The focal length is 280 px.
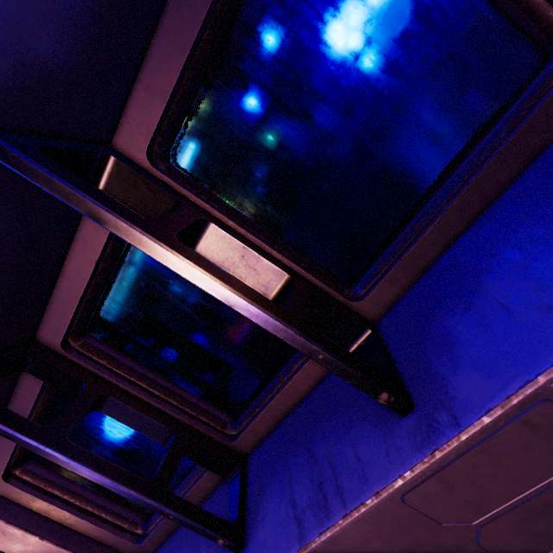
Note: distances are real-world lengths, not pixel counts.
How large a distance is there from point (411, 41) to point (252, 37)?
623 mm

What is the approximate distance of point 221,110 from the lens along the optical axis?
1.21 meters

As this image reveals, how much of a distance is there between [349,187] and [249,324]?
0.89m

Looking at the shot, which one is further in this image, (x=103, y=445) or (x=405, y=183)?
(x=103, y=445)

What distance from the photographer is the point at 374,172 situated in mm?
1245

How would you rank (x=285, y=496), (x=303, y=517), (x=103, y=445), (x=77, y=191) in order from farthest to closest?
(x=103, y=445)
(x=285, y=496)
(x=303, y=517)
(x=77, y=191)

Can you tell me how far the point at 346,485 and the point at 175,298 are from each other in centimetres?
119

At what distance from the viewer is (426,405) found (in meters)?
0.95

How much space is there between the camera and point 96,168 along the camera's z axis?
1.07m

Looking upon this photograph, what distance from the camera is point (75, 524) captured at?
212cm

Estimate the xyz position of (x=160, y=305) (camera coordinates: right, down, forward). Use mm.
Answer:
(-663, 162, 1580)

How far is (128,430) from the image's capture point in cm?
196

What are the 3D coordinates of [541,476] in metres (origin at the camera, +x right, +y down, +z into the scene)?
(0.81, 0.61, 0.86)

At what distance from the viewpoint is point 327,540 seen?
3.47 ft

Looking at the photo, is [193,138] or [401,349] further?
[193,138]

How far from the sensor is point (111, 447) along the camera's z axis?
2043 millimetres

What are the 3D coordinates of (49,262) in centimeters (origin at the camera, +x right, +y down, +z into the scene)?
(-104, -6, 127)

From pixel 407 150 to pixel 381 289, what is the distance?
0.62 meters

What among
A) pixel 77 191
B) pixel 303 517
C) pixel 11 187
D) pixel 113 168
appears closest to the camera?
pixel 77 191

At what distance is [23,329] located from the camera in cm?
141

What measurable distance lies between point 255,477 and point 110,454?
1.26 m

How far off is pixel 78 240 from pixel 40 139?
20.2 inches
